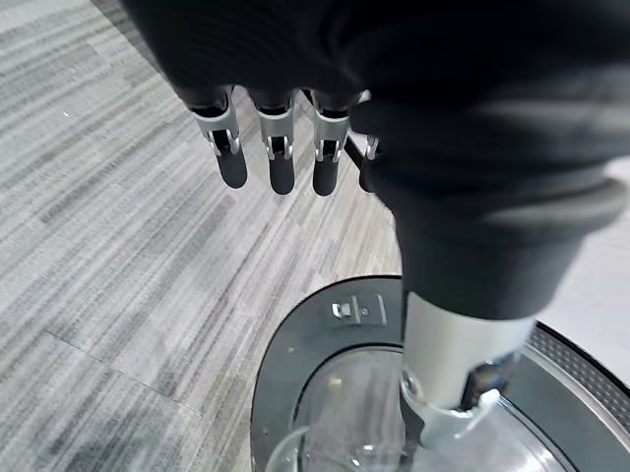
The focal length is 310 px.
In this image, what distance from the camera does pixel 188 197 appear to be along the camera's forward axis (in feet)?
2.28

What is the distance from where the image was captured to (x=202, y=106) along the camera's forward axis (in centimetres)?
11.8

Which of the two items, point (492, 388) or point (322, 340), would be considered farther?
point (322, 340)

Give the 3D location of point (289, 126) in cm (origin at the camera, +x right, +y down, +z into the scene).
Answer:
(-1.7, -6.8, 16.5)

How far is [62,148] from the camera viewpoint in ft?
1.79

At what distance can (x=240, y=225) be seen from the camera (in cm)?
78.0

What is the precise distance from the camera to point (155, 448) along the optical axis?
1.751 feet

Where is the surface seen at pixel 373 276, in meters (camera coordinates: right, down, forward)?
(0.054, 0.024, 0.318)

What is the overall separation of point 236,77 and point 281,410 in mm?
339

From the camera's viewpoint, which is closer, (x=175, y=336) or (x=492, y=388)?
(x=492, y=388)

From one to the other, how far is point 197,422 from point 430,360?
0.65 meters

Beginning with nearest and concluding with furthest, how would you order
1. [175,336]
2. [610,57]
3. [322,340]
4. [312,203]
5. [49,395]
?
[610,57] → [322,340] → [49,395] → [175,336] → [312,203]

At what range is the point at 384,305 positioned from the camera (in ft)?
1.02

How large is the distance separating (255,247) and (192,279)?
0.19 m

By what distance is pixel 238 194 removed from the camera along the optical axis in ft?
2.62

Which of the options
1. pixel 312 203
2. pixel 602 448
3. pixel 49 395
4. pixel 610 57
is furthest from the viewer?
pixel 312 203

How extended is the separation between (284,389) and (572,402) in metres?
0.25

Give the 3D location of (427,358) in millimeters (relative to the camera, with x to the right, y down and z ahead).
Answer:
(28, 28, 83)

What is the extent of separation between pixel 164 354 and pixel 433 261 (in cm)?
63.5

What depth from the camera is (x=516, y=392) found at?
23.5 cm

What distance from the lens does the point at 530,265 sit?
0.177 ft

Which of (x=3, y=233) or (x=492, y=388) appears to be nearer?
(x=492, y=388)

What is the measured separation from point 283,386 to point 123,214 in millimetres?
474
